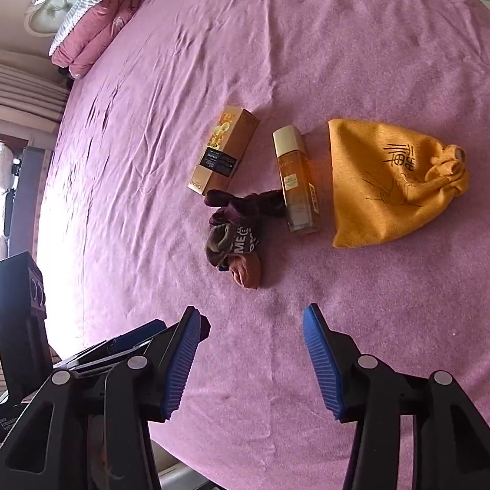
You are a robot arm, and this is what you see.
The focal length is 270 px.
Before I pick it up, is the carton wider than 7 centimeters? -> No
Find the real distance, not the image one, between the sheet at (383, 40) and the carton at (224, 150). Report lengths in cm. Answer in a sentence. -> The distance is about 25.9 centimeters.
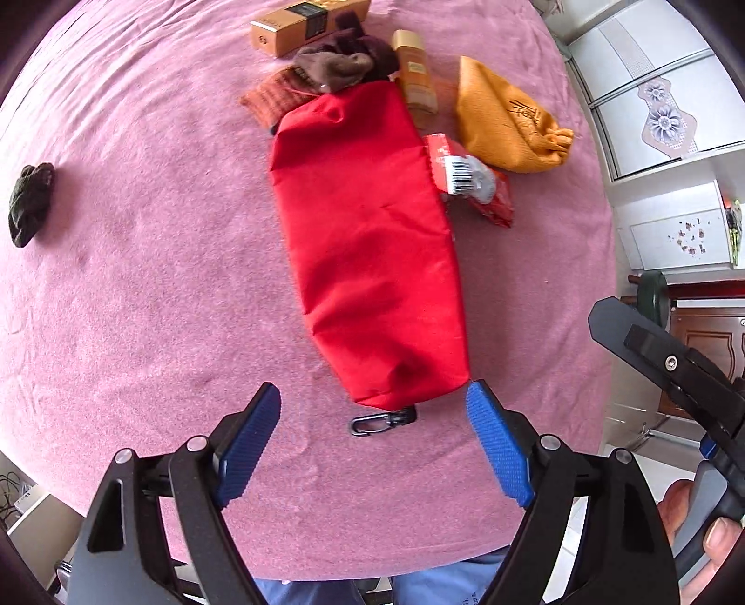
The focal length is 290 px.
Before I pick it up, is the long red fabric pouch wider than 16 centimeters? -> No
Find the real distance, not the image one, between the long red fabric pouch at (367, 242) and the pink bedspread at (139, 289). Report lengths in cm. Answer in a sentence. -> The distance is about 15.7 centimeters.
